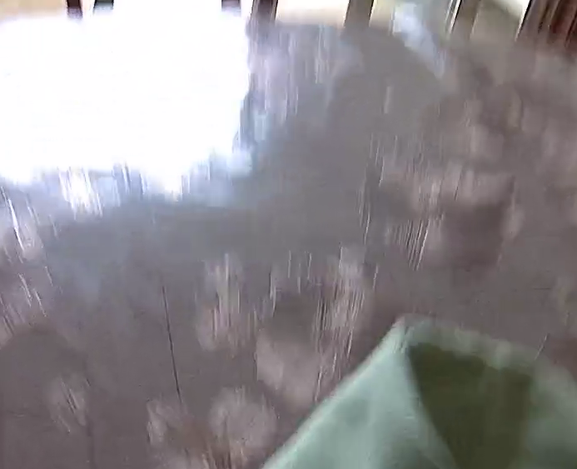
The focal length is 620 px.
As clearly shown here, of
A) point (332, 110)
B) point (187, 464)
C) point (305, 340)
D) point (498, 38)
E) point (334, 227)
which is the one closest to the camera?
point (187, 464)

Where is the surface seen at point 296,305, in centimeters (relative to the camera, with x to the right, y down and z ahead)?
(0.3, 2.9, 25.4)

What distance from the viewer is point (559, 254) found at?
311 millimetres

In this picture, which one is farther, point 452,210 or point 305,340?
point 452,210

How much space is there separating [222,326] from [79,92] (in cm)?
19.8

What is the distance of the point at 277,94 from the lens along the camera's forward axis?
1.248 ft

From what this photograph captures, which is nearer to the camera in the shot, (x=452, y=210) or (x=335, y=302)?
(x=335, y=302)

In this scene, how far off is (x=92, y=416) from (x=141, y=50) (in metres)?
0.279

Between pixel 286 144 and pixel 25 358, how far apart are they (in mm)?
183

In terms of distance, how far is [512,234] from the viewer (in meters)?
0.315

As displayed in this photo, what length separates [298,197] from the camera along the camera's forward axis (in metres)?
0.307

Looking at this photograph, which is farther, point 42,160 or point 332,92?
point 332,92

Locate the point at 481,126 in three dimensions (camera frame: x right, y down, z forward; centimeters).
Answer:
(12.6, -7.4, 39.5)

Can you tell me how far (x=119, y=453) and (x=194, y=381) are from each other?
0.039 meters

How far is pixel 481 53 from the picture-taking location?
1.610ft

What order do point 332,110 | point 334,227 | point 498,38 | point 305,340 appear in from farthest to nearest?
point 498,38, point 332,110, point 334,227, point 305,340

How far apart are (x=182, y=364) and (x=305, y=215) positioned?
104 mm

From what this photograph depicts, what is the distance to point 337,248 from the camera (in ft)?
0.930

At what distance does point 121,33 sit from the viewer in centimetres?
42.3

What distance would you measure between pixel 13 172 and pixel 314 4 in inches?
84.47

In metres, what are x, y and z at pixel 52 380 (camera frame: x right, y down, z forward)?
(-0.085, 0.051, 0.211)

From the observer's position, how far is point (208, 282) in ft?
0.842

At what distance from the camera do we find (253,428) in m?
0.208
